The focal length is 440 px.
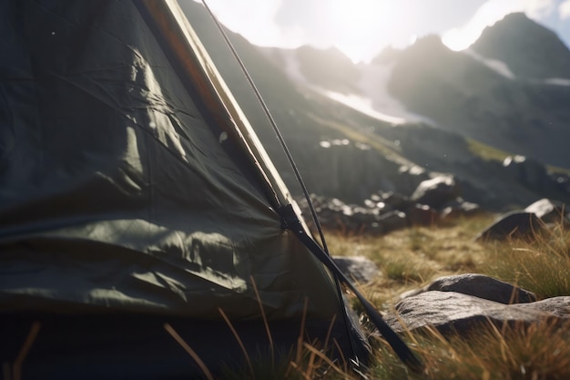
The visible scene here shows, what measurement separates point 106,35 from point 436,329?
9.13 ft

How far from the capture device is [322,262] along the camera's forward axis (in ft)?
10.0

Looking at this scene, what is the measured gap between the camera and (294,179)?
24.9m

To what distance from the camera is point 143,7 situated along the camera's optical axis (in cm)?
315

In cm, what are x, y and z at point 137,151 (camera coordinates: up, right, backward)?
(24, -92, -273)

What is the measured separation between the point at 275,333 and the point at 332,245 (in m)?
5.75

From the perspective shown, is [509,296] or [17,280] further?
[509,296]

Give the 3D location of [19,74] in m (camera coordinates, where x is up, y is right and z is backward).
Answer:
(0.69, -1.59, -2.62)

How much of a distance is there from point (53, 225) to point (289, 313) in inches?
62.8

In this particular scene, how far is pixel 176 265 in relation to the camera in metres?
2.61

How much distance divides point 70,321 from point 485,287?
3079 mm

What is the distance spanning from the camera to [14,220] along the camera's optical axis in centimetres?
230

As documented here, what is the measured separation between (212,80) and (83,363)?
2.21m

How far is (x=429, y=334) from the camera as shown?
2.55 meters

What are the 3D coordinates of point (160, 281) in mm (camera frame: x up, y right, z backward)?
(-525, -716, -2523)

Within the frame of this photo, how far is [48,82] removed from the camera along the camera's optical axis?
267cm

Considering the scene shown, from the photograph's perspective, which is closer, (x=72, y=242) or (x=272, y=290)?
(x=72, y=242)

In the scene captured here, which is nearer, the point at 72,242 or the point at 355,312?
the point at 72,242

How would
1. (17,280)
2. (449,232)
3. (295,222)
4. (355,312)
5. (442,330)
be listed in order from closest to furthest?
(17,280)
(442,330)
(295,222)
(355,312)
(449,232)

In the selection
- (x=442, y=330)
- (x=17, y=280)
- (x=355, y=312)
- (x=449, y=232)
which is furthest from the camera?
(x=449, y=232)

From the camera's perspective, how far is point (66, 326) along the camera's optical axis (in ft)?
7.86

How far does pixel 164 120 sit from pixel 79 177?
69 centimetres

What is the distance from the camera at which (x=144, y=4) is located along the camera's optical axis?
124 inches
